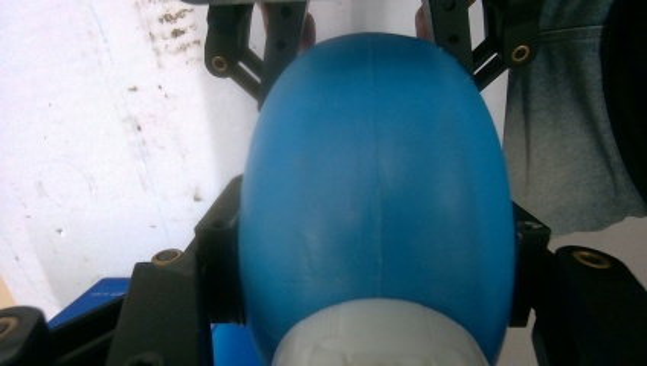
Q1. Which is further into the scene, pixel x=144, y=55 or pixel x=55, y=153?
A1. I think pixel x=55, y=153.

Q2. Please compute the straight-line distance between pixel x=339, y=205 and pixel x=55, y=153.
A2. I get 13.3 inches.

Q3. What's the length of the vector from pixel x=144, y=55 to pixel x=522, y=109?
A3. Roughly 14.5 inches in a straight line.

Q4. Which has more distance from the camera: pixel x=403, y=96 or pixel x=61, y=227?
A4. Pixel x=61, y=227, I'd say.

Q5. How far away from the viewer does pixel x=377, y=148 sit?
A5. The camera is 2.5 inches from pixel x=377, y=148.

